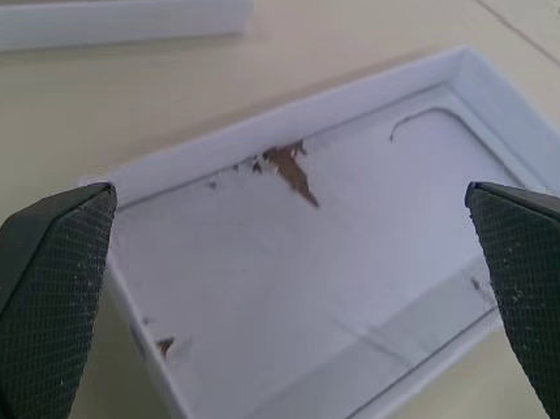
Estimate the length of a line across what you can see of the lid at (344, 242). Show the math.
Real size ≈ 10.8 cm
Endpoints: (250, 120), (442, 369)
Apparent size = √((442 - 250)² + (369 - 120)²) = 314 px
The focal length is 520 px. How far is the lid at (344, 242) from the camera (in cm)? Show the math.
Depth = focal length · real size / apparent size = 520 · 10.8 / 314 = 17.9 cm
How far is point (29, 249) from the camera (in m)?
0.07
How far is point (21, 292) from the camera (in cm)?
6.3
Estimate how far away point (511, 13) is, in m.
0.34
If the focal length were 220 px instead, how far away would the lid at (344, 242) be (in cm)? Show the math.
Depth = focal length · real size / apparent size = 220 · 10.8 / 314 = 7.6 cm
